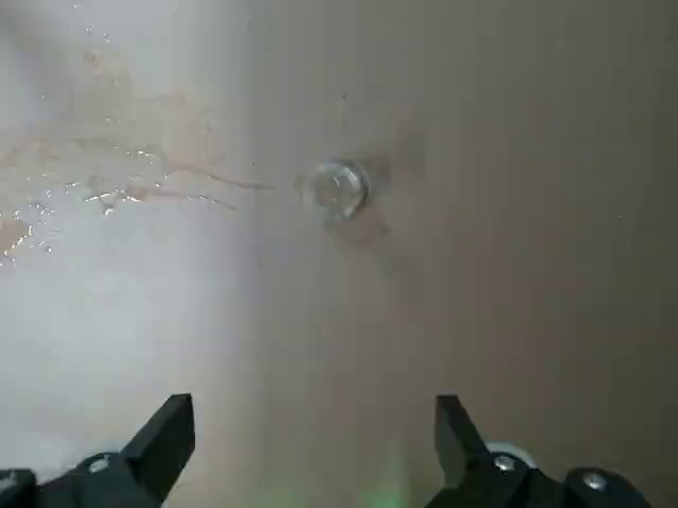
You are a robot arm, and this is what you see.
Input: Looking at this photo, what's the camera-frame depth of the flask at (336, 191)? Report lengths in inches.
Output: 23.7
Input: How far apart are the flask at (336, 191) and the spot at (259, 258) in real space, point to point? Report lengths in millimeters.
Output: 155
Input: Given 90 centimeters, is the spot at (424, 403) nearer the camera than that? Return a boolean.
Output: True
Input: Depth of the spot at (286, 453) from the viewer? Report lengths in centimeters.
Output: 66.1
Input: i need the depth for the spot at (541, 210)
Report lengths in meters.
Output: 0.591
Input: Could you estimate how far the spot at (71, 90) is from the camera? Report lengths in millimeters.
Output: 602
